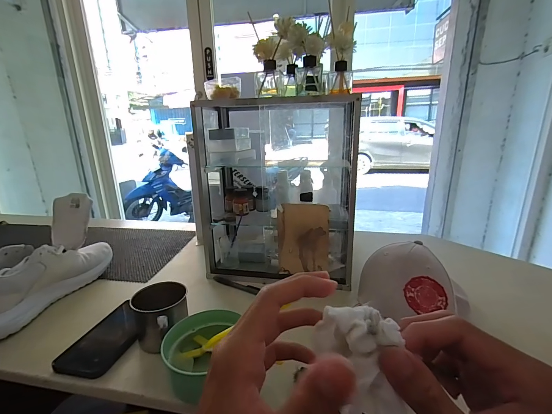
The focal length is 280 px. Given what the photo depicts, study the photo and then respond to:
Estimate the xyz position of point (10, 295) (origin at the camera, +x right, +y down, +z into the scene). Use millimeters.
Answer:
(-423, 140, 439)

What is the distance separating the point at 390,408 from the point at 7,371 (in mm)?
478

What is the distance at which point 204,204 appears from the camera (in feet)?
1.847

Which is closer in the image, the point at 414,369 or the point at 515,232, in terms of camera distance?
the point at 414,369

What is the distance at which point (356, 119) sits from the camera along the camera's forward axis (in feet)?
1.485

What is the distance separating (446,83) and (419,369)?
6.678 ft

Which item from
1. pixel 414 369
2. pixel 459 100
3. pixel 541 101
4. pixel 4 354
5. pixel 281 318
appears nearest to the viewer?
pixel 414 369

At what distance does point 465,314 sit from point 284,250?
1.032 ft

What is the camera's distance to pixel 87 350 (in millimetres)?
385

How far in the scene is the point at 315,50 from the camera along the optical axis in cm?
44.8

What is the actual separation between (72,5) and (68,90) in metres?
0.727

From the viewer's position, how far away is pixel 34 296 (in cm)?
46.8

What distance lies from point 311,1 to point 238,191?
2479mm

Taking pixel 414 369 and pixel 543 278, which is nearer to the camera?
pixel 414 369

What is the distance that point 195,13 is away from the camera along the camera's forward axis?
1.472 metres

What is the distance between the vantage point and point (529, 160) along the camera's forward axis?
56.16 inches

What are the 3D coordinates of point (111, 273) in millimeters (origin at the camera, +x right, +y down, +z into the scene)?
(-368, 148, 616)

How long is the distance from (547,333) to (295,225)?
413 mm

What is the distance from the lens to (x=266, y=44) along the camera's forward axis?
1.552 ft

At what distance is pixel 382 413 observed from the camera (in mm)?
156

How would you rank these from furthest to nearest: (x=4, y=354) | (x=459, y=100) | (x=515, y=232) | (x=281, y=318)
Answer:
(x=459, y=100), (x=515, y=232), (x=4, y=354), (x=281, y=318)

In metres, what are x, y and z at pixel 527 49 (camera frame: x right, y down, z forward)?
(1.383, -0.867, 1.517)

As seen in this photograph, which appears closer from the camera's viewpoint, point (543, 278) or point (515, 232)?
point (543, 278)
